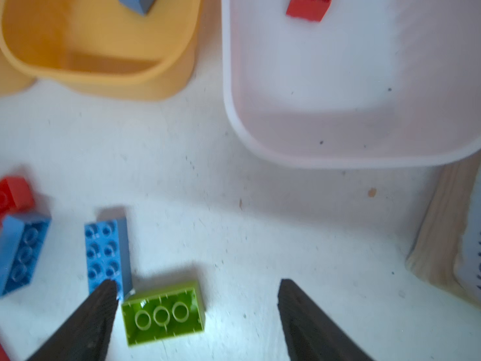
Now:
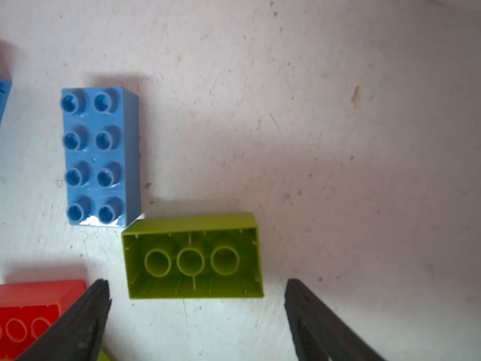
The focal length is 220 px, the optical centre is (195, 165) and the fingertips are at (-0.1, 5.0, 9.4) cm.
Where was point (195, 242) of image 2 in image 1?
[163, 303]
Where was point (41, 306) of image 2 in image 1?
out of view
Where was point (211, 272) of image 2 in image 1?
[173, 321]
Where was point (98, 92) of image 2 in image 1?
[104, 224]
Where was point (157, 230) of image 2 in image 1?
[141, 299]
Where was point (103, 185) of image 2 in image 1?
[109, 275]
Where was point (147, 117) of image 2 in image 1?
[132, 228]
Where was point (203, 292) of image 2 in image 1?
[170, 334]
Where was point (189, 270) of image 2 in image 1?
[161, 321]
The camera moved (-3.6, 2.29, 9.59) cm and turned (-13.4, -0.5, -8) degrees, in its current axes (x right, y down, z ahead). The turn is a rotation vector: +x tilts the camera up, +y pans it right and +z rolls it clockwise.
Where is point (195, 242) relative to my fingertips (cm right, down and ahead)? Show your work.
Same point in image 1: (163, 303)
Lens distortion: small
With the camera's turn undone = (163, 303) rotated by (13.4, 0.5, 8) degrees = (155, 235)
Disparity in x = 155 - 195 = -40 px
Pixels from centre = 155 - 195 = -40 px
Depth = (focal length × move right - pixels from centre × move ahead) / disparity = (220 × (-3.6) - (-40) × 9.59) / (-40) = (-792 - (-383.6)) / (-40) = -408.4 / (-40) = 10.2 cm
Right of the camera ≈ 0.0 cm
Down from the camera ≈ 3.3 cm
From the fingertips = (right, down, depth) - fingertips = (0.0, 3.3, 10.2) - (-0.1, 5.0, 9.4) = (0.1, -1.7, 0.8) cm
Would the fingertips close on that exact spot? maybe
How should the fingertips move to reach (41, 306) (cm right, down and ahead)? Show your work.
Same point in image 1: out of view, so can't triangulate
Estimated depth ≈ 11.8 cm
Right of the camera ≈ -8.2 cm
Down from the camera ≈ 7.1 cm
From the fingertips = (right, down, depth) - fingertips = (-8.2, 7.1, 11.8) - (-0.1, 5.0, 9.4) = (-8.1, 2.1, 2.4) cm
Would the fingertips close on that exact spot? no
